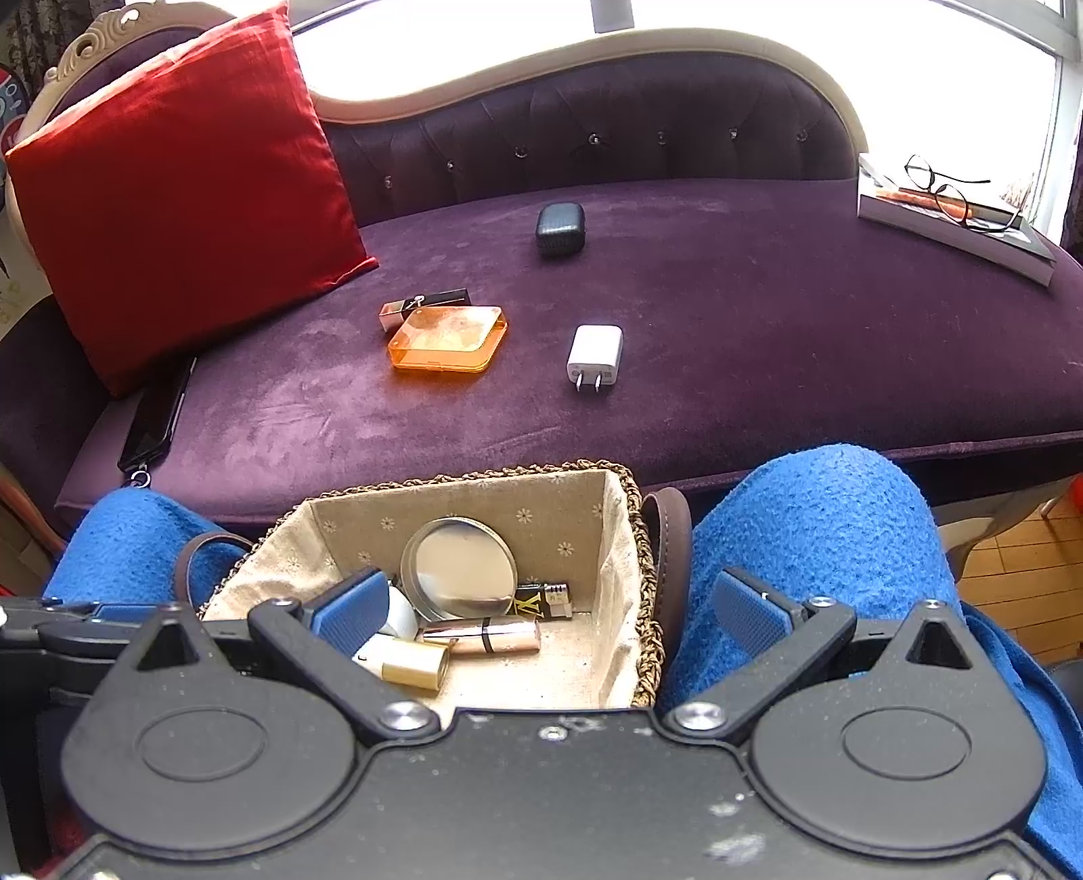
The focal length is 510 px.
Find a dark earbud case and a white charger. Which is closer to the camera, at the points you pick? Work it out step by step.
Dark earbud case: at (560, 229), depth ≈ 44.0 cm
White charger: at (596, 354), depth ≈ 32.6 cm
Compare the depths: 32.6 < 44.0
Answer: white charger
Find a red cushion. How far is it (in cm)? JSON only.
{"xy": [183, 177], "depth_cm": 36.5}
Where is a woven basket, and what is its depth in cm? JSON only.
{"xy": [637, 515], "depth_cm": 23.6}
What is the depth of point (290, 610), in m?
0.084
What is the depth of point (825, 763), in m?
0.043
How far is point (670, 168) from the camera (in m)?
0.584
